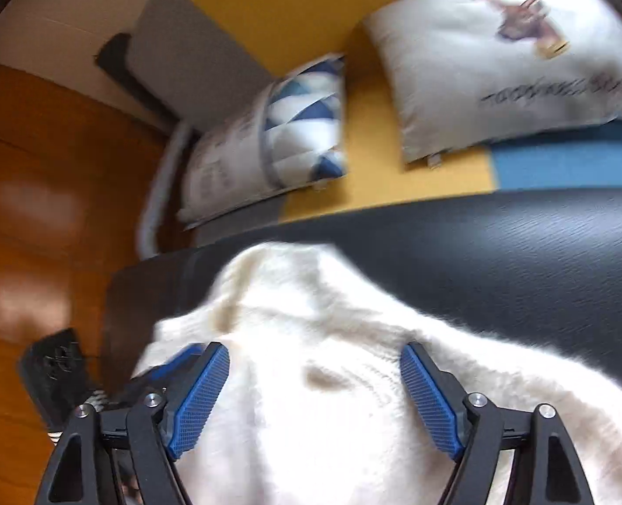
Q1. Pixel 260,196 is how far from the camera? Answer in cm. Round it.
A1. 51

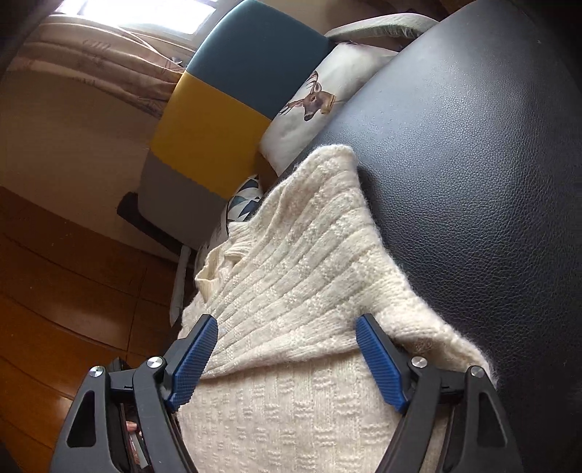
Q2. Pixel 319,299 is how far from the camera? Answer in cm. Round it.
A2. 15

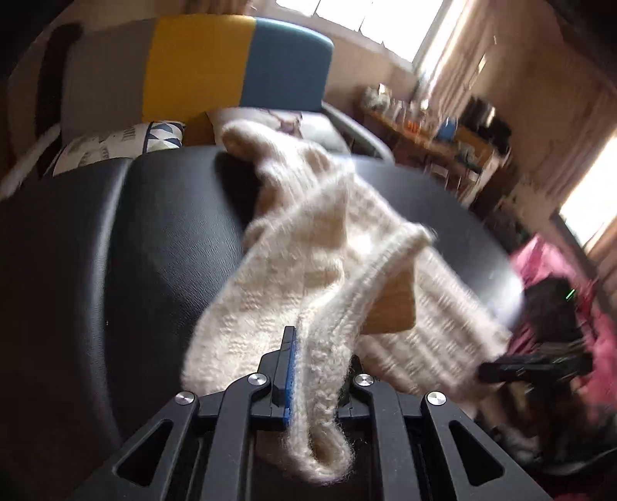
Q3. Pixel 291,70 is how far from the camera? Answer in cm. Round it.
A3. 71

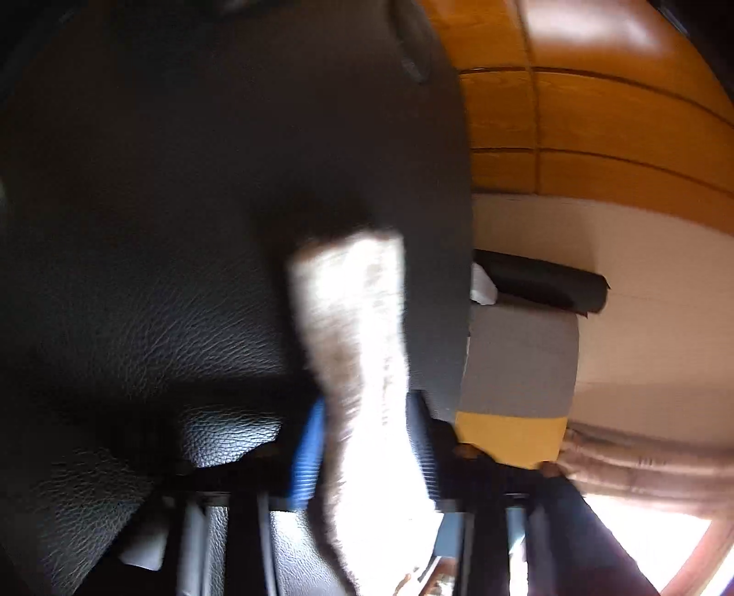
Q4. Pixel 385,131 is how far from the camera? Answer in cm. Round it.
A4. 16

